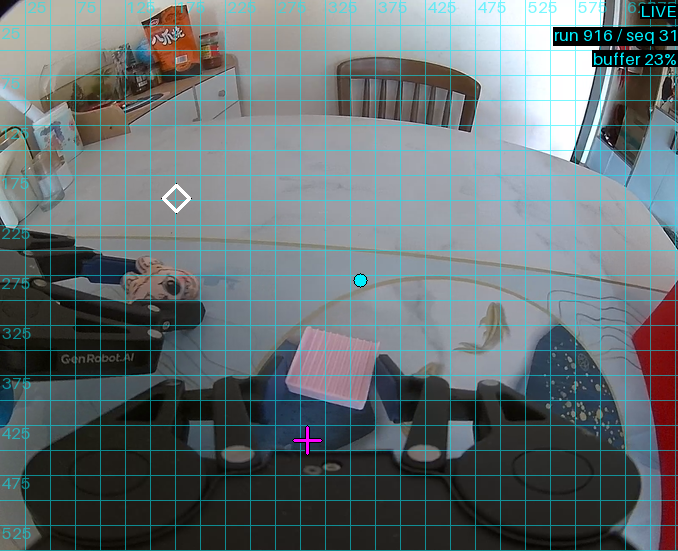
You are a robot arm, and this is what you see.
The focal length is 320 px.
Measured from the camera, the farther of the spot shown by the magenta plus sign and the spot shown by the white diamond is the spot shown by the white diamond.
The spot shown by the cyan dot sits 216 mm from the camera.
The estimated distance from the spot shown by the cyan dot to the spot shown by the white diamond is 222 mm.
